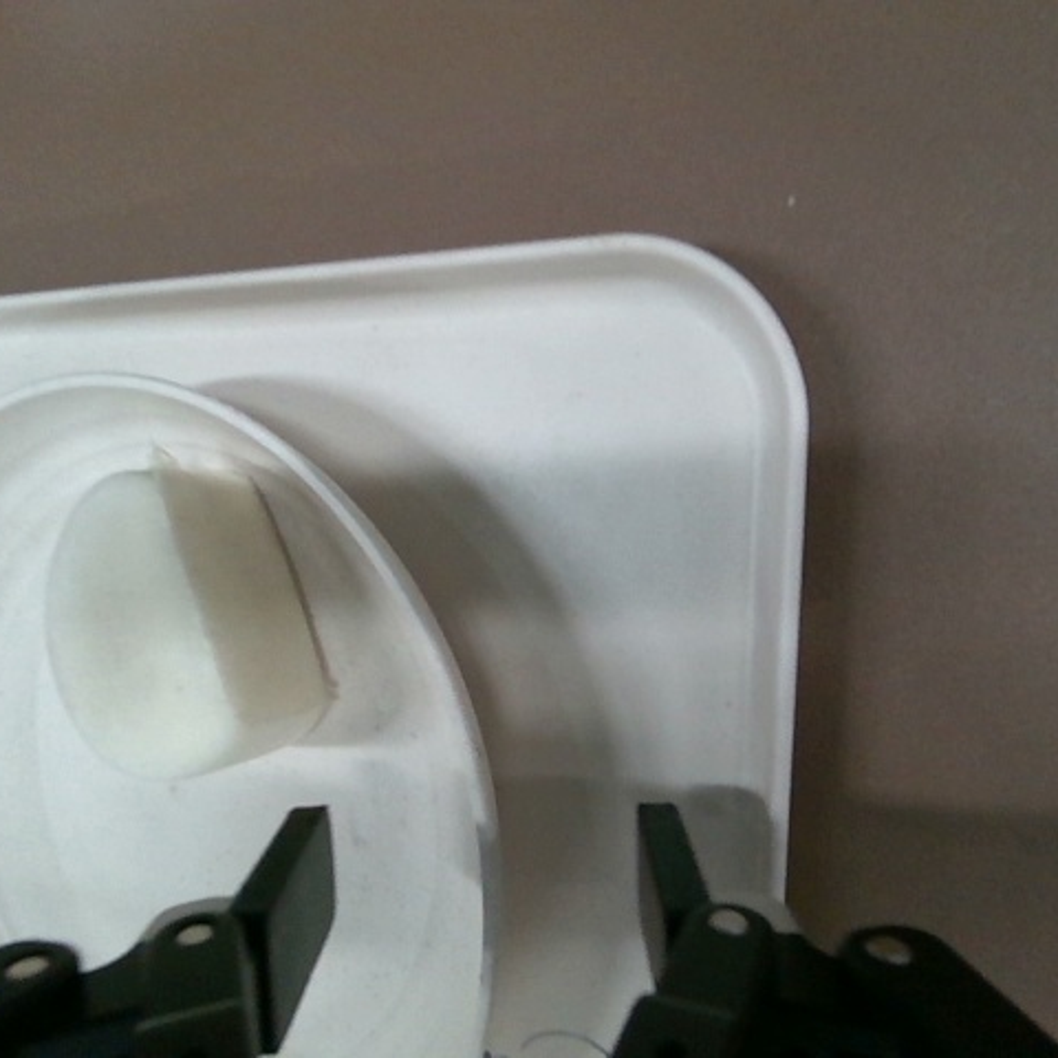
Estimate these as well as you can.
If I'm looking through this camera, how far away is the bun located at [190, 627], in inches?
6.5 in.
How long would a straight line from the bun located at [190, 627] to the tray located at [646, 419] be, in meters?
0.096 m.
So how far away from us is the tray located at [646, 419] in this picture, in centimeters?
16.2 cm.
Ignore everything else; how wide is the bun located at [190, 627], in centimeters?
5.2 cm.
